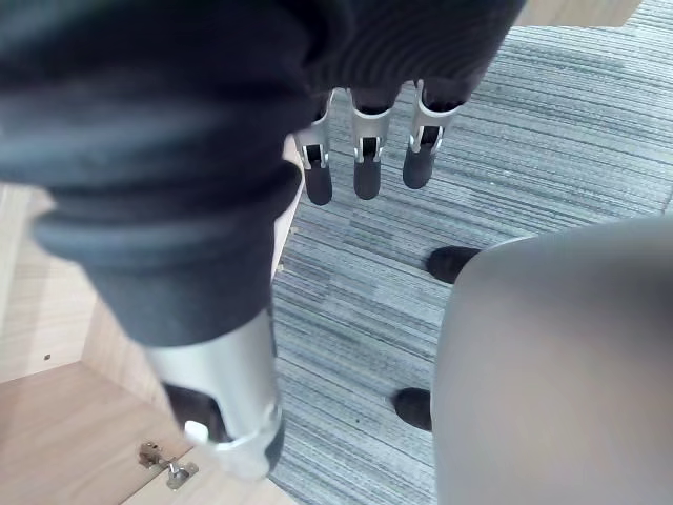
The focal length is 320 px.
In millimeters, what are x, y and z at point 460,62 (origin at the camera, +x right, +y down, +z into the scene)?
(31, -47, 74)

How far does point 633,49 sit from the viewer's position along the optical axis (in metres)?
0.491

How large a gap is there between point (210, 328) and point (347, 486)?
724 millimetres

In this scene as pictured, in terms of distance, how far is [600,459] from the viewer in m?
0.110

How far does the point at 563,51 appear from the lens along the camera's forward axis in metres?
0.522

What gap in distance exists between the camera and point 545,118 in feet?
1.745

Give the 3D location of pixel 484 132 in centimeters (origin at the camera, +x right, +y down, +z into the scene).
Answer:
(27.7, -23.5, 56.0)

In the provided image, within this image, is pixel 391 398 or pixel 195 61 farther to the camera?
pixel 391 398

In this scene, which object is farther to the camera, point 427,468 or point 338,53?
point 427,468

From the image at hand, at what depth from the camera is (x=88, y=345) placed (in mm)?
734

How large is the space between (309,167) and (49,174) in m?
0.134

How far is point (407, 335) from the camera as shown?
1.977ft

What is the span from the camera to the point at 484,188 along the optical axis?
56.1 cm

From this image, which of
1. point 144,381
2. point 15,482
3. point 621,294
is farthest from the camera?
point 144,381

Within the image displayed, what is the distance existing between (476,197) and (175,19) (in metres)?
0.603

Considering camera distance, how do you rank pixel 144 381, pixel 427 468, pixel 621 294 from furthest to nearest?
pixel 144 381
pixel 427 468
pixel 621 294

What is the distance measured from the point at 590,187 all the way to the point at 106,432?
3.035 feet

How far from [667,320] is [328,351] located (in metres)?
0.573

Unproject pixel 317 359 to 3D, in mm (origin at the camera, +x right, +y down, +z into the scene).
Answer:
(-20, 193, 656)

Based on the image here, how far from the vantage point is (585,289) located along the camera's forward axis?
0.434 feet

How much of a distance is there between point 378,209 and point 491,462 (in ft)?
1.697

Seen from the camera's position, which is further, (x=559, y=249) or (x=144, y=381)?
(x=144, y=381)

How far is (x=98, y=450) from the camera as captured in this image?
0.527 metres
